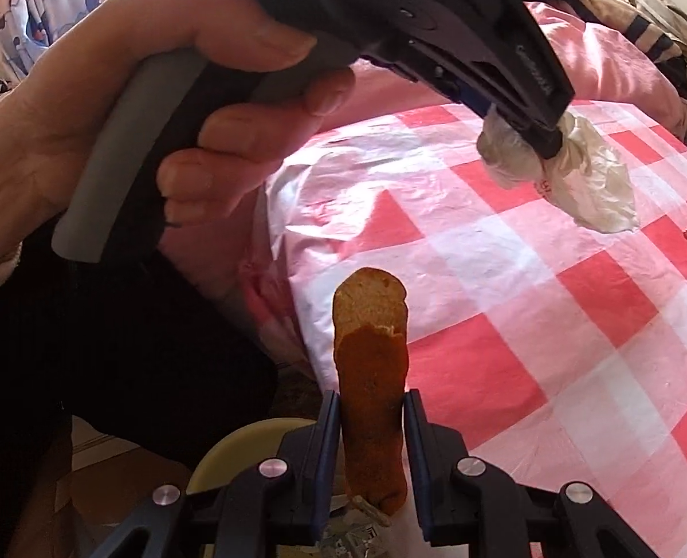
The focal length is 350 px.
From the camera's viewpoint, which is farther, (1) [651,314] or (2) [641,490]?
(1) [651,314]

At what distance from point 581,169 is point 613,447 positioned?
0.460 feet

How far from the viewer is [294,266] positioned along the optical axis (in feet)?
0.669

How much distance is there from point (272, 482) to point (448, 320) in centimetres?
11.8

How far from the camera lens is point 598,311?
0.157 metres

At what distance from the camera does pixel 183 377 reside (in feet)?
1.045

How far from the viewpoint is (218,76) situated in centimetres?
8.4

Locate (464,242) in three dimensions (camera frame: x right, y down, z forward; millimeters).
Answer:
(70, -22, 195)

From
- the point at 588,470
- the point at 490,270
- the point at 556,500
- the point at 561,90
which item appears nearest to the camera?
the point at 556,500

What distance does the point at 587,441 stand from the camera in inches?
4.57

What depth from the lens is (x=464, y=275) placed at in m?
0.180

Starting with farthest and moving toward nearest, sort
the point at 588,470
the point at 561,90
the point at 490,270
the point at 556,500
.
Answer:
the point at 490,270
the point at 588,470
the point at 561,90
the point at 556,500

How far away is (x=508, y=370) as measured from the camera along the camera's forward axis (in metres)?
0.144

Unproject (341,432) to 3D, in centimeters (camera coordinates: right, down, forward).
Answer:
(-0.1, 5.1, 11.1)

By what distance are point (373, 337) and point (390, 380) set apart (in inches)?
0.62

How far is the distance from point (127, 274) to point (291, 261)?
6.59 inches

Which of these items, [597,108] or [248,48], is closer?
[248,48]

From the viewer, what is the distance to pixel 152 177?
92mm

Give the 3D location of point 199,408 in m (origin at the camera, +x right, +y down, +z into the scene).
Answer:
(-0.156, 0.133, 0.336)

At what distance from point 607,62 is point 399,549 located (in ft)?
2.090

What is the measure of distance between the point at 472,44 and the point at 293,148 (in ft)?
0.205

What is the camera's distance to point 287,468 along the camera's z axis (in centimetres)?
7.5

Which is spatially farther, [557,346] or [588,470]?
[557,346]
